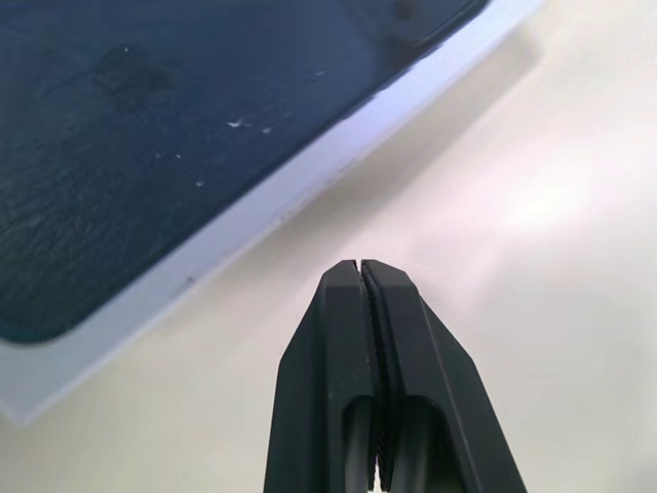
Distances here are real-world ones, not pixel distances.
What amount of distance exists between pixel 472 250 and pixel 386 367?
0.10 meters

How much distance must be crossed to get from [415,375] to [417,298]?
0.02 meters

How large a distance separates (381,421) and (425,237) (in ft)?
0.31

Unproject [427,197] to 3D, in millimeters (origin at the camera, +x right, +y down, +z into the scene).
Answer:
(39, -18, 150)

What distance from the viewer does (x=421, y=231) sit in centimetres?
14.8

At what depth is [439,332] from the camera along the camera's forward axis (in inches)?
2.84

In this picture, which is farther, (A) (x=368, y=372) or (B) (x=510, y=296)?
(B) (x=510, y=296)

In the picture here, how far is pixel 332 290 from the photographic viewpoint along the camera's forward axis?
78 millimetres

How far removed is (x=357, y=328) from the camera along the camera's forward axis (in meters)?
0.07

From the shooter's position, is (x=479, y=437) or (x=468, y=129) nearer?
(x=479, y=437)

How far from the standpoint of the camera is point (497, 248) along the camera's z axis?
0.501 ft

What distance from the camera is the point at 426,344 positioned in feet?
0.22

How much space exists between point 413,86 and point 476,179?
4.4cm

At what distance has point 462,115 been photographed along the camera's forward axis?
0.15 meters

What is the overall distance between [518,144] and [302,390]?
14.2 centimetres

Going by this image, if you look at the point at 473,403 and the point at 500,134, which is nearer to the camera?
the point at 473,403

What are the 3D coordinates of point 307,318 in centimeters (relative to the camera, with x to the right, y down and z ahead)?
(-0.3, 1.4, 7.6)

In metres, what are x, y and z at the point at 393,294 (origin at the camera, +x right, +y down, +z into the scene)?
(0.013, 0.009, 0.076)

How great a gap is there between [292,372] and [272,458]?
1.4 centimetres

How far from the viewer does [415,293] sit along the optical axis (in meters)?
0.08

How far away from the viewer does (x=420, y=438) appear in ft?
0.20
